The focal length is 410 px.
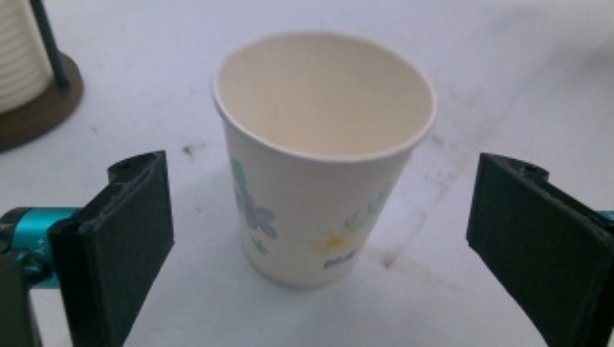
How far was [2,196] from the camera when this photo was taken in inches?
7.29

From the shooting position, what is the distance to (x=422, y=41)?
341 mm

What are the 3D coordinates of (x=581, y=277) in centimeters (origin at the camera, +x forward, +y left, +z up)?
(6.8, -4.5, -1.7)

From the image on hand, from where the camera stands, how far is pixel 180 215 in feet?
0.618

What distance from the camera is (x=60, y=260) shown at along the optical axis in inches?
2.52

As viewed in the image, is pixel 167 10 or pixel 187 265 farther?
pixel 167 10

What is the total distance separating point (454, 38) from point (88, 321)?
35.7cm

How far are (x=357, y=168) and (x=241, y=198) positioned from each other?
0.050 m

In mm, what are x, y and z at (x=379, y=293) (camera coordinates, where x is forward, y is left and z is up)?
(170, -30, -50)

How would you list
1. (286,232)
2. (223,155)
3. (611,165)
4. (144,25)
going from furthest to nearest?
(144,25), (611,165), (223,155), (286,232)

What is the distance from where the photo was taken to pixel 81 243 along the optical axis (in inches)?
2.47

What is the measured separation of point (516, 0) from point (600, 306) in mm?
452

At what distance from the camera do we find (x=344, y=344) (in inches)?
6.03

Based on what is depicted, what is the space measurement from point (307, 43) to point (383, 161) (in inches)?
2.54

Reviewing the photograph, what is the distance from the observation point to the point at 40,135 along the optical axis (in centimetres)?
21.7

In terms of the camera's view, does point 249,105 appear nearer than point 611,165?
Yes

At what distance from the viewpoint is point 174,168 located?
0.209 m

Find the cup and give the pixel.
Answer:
(321,155)
